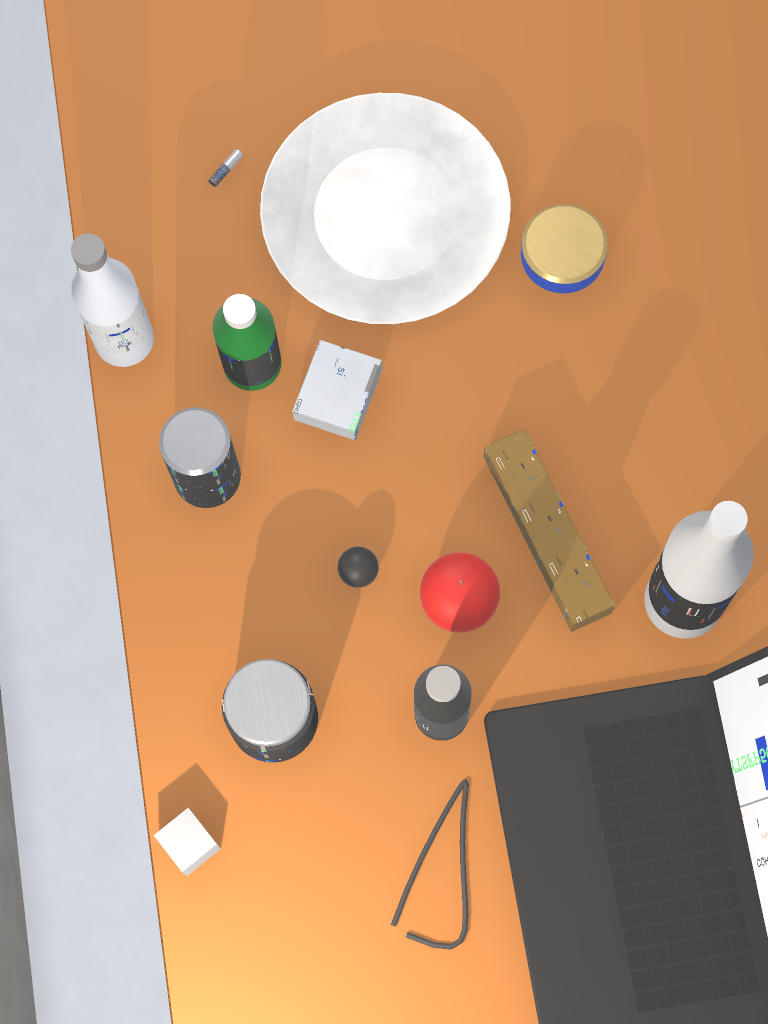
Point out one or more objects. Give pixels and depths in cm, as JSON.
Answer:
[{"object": "bottle", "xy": [247, 342], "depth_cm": 191.9}, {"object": "plate", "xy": [385, 208], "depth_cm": 207.5}]

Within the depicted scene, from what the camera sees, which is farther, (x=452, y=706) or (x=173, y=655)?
(x=173, y=655)

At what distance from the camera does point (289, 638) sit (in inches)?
77.30

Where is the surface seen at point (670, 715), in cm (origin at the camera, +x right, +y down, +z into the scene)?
(27.0, 19.1, 192.4)

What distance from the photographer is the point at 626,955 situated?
6.127 ft

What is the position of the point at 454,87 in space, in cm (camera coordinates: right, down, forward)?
(7.3, -43.9, 211.3)

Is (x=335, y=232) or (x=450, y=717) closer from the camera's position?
(x=450, y=717)

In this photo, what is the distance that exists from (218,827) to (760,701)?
0.516 metres

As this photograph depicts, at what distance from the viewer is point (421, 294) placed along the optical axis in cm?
204.1

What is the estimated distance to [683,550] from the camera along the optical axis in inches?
69.35

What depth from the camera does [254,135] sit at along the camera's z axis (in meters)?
2.103

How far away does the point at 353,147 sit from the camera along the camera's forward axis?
6.860 ft

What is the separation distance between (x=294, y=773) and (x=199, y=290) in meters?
0.498

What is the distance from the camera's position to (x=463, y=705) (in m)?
1.822

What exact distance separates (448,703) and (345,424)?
1.072 ft

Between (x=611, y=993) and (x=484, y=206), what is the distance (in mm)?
781

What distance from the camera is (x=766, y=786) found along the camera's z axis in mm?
1852
